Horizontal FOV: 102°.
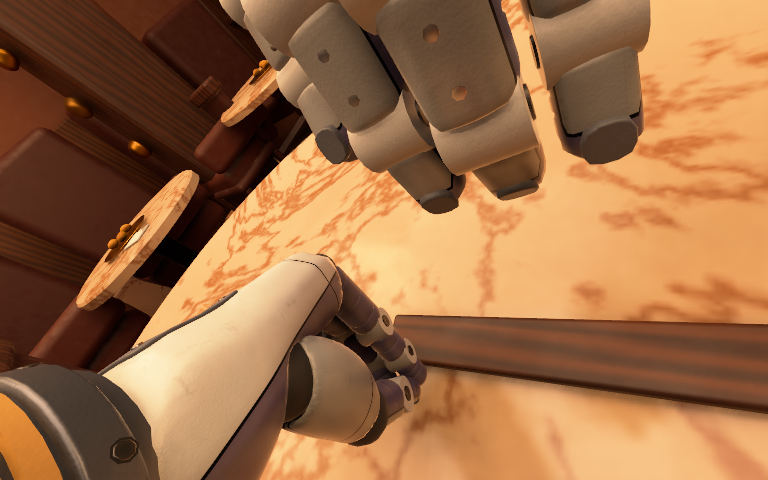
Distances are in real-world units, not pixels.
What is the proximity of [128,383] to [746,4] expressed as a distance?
1.315 ft

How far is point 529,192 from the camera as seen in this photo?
6.8cm

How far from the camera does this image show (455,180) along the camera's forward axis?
6.9cm

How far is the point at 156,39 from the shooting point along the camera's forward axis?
2.188m

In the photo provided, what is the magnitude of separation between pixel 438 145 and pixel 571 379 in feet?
0.515

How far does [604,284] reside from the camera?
17.8 centimetres

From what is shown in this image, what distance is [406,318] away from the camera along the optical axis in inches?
9.18

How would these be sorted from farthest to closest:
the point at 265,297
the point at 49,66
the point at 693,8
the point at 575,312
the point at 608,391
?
1. the point at 49,66
2. the point at 693,8
3. the point at 575,312
4. the point at 608,391
5. the point at 265,297

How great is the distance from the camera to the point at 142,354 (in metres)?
0.071

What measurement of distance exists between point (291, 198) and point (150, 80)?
6.597 ft

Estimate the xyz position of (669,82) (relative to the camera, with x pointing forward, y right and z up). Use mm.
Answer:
(224, 205, 113)

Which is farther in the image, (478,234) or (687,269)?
(478,234)

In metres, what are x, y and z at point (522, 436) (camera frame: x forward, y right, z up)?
(0.162, 0.072, -0.102)

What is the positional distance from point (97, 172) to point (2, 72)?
1005 millimetres

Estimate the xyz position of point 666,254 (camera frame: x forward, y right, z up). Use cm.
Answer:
(16.8, 15.3, -0.8)

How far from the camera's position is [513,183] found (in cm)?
6.4

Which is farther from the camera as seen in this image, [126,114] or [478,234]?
[126,114]

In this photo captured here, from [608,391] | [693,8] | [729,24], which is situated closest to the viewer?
[608,391]

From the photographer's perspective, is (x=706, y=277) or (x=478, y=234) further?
(x=478, y=234)

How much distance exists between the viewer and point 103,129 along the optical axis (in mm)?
1980

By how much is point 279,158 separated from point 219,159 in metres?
0.429

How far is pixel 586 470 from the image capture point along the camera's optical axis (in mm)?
141

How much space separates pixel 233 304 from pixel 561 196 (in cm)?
22.3
